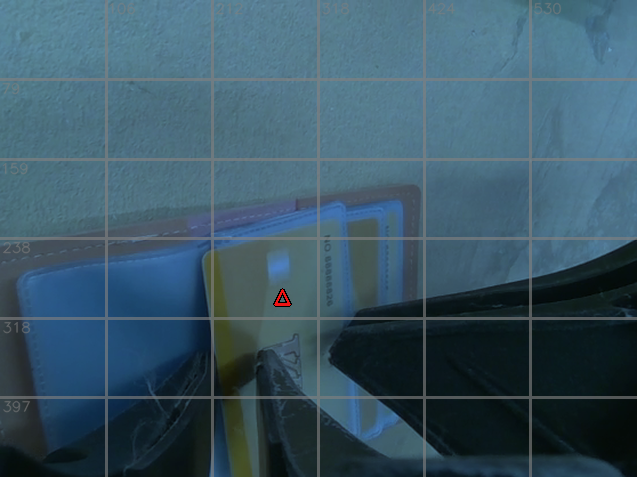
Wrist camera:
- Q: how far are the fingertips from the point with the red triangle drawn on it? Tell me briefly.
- 2.7 centimeters in a straight line.
